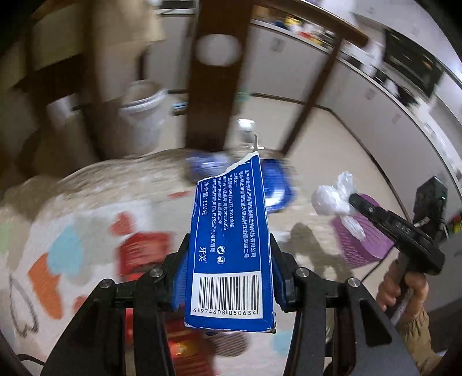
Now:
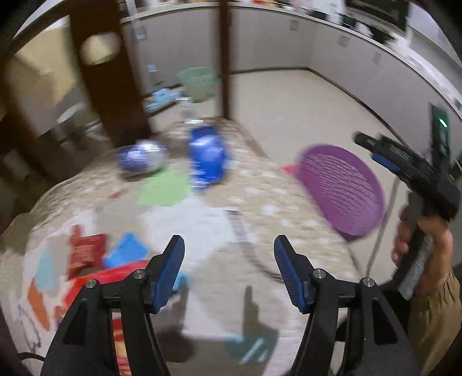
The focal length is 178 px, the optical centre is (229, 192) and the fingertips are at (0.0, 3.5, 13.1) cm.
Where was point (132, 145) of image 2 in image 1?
[208, 153]
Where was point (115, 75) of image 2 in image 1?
[218, 80]
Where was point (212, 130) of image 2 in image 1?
[278, 165]
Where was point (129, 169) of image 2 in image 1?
[200, 174]
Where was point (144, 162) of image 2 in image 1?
[215, 173]
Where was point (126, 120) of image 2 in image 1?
[203, 124]
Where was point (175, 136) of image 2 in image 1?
[241, 156]
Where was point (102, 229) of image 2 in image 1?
[160, 226]
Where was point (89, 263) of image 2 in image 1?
[154, 261]
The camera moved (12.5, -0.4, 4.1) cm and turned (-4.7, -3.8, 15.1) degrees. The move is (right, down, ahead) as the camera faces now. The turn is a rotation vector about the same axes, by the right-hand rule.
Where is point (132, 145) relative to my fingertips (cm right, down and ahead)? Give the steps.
Match in image 1: (208, 153)
Lens distortion: too large to triangulate
Depth ~ 27.5 cm
Right of the camera ~ -17.3 cm
Down from the camera ~ -8.3 cm
Offset = (right, down, depth) - fingertips = (-17.3, -8.3, 27.5) - (0.0, 3.5, 13.1) = (-17.3, -11.8, 14.4) cm
Is that point where the fingertips would close? no
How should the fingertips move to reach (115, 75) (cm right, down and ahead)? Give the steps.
Match in image 1: (218, 80)
Lens distortion: too large to triangulate
Depth ~ 17.6 cm
Right of the camera ~ -16.6 cm
Down from the camera ~ -17.0 cm
Offset = (right, down, depth) - fingertips = (-16.6, -17.0, 17.6) - (0.0, 3.5, 13.1) = (-16.6, -20.5, 4.5) cm
Is that point where the fingertips would close? no
